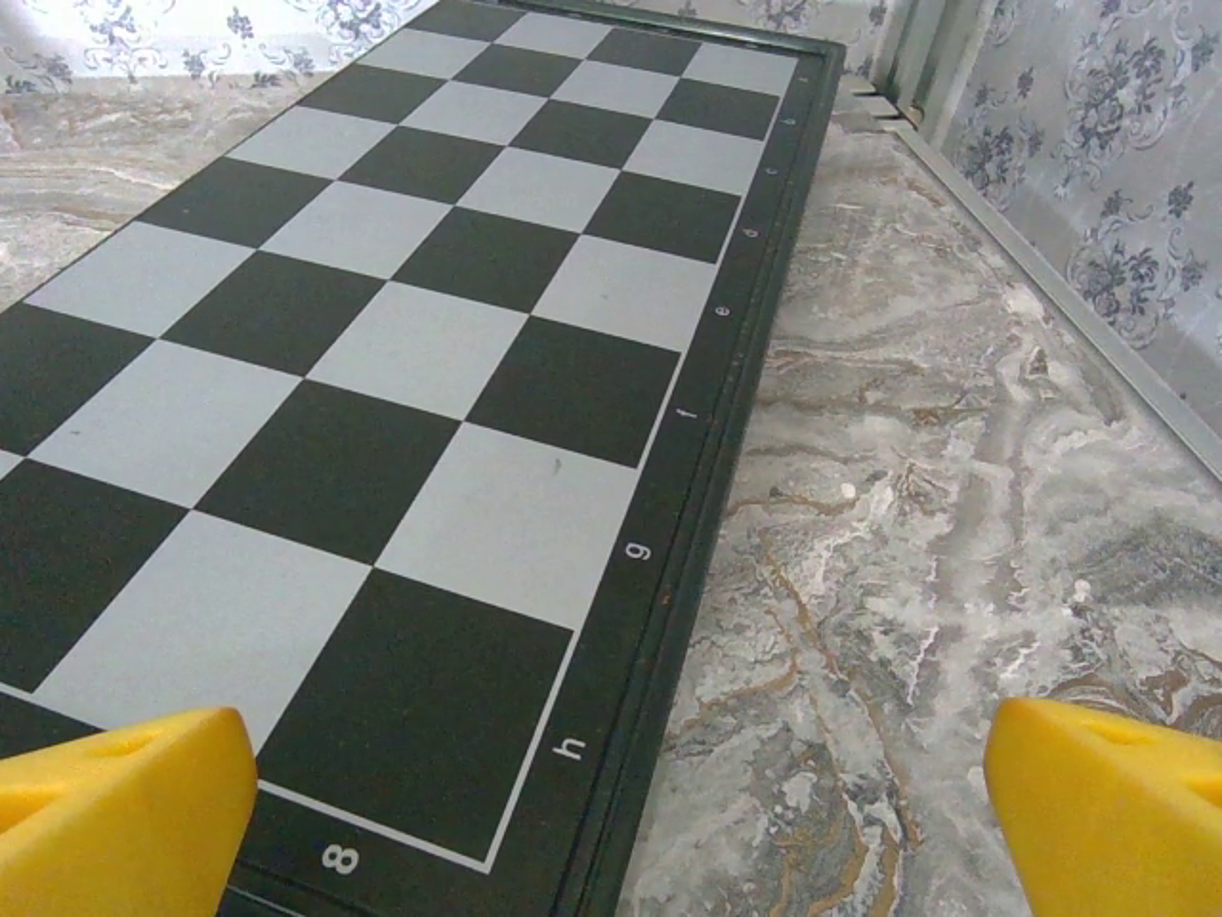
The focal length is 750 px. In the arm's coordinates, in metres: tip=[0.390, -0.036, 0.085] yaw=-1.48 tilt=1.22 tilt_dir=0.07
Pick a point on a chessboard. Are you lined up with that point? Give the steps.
Chessboard: at (382, 383)
Where the gripper would land if it went straight down: (612, 814)
Gap right in the picture ≈ -0.053 m
Gap up in the picture ≈ 0.091 m
Picture right, in the arm's axes = (cos(yaw), sin(yaw)) = (cos(-1.48), sin(-1.48)) = (0.091, -0.996)
Picture up, in the arm's axes = (-sin(yaw), cos(yaw)) = (0.996, 0.091)
Move = gap right * picture right + gap up * picture up = -0.053 * (0.091, -0.996) + 0.091 * (0.996, 0.091) = (0.086, 0.061) m
Target = tip + move = (0.390, -0.036) + (0.086, 0.061) = (0.476, 0.025) m
Distance to move = sqrt(0.086^2 + 0.061^2) = 0.105 m
Lined up (within 0.02 m)? 0.105 >= 0.02, so no
